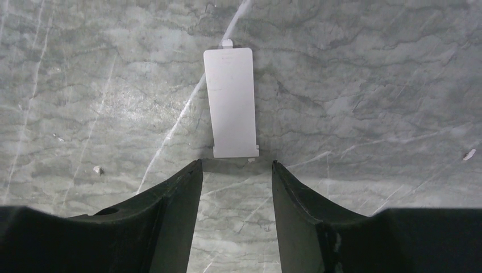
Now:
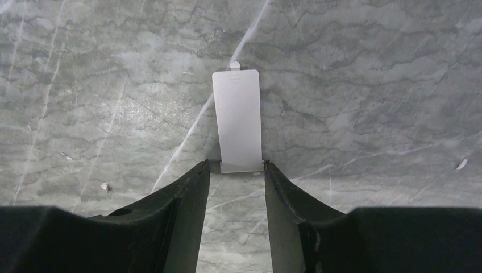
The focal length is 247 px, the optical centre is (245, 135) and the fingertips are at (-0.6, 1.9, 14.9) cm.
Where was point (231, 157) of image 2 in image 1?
[224, 142]
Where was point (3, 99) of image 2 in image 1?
out of view
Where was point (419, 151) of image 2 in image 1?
[423, 139]
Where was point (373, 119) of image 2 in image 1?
[374, 103]
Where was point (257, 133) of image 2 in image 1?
[251, 116]
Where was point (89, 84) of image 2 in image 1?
[78, 62]
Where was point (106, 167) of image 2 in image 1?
[98, 150]
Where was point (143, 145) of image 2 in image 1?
[135, 128]
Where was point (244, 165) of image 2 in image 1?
[237, 150]
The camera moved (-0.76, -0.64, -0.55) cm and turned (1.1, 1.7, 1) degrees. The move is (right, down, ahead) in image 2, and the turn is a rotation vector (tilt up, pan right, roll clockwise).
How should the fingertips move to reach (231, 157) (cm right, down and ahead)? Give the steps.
Match in image 1: (224, 142)
Lens distortion: small
Without the rotation = (224, 142) rotated by (-1.1, -1.7, -1) degrees = (217, 147)
Parallax in x = 217 − 231 = -14 px
Pixels from centre = 217 − 245 = -28 px
Depth = (focal length × move right − pixels from centre × move ahead) / parallax = (247 × (-0.76) − (-28) × (-0.55)) / (-14) = (-187.72 − 15.4) / (-14) = -203.12 / (-14) = 14.5 cm
Right of the camera = (x − centre x) × depth / focal length = (231 − 245) × 14.5 / 247 = -0.8 cm
Down from the camera = (y − centre y) × depth / focal length = (157 − 135) × 14.5 / 247 = 1.3 cm
From the fingertips = (right, down, depth) − fingertips = (-0.8, 1.3, 14.5) − (-0.6, 1.9, 14.9) = (-0.2, -0.6, -0.4) cm
Would closing now pinch that exact spot? yes
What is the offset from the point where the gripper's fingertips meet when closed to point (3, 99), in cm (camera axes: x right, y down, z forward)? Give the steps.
Match in image 1: out of view, so can't triangulate
Depth by eye ≈ 13.3 cm
Right of the camera ≈ -13.2 cm
Down from the camera ≈ -1.9 cm
From the fingertips = (right, down, depth) − fingertips = (-13.2, -1.9, 13.3) − (-0.6, 1.9, 14.9) = (-12.6, -3.8, -1.6) cm
Would closing now pinch that exact spot? no
